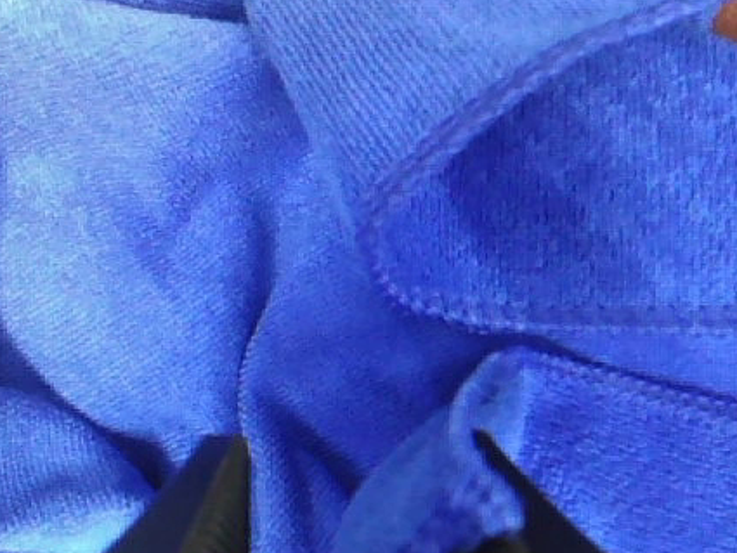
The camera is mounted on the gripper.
Q1. Determine whether the towel at [101, 240] is positioned at a distance of less than 84 millimeters from the camera. Yes or no?
A1. No.

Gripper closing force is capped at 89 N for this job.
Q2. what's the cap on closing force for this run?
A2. The closing force is capped at 89 N.

Q3. How far away from the viewer does the surface at [59, 418] sit, in millimeters?
A3. About 167 millimeters.

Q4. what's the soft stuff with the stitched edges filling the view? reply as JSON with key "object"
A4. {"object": "blue cloth, looks like microfiber towels"}

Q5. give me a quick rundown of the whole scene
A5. Close-up of rumpled blue fabric with stitched hems, filling nearly the whole frame. Dark gripper fingers poke in at the bottom, close to a raised fold of cloth. There's also a small orange-brown bit at the top right corner that I can't identify.

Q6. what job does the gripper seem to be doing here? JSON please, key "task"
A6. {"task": "handling or picking up cloth, exact goal not clear"}

